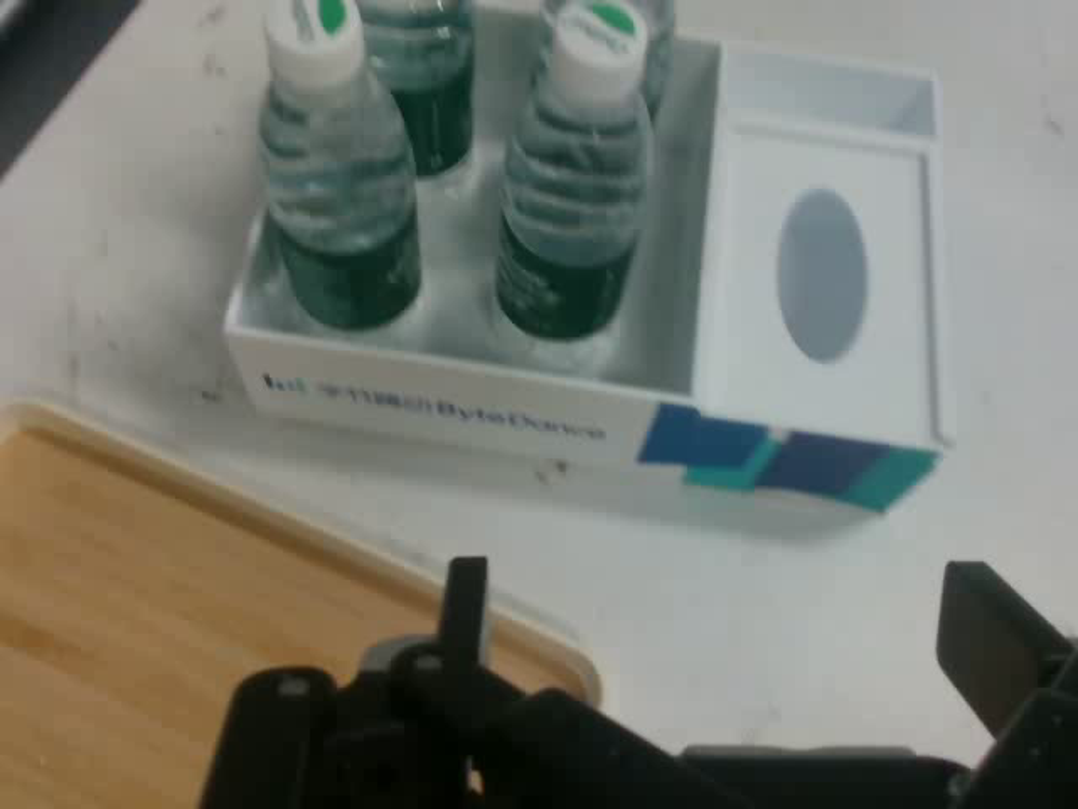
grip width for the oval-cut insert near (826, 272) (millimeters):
38
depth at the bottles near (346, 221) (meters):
0.386
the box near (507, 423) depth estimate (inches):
17.5
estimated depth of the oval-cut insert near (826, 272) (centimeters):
44.0
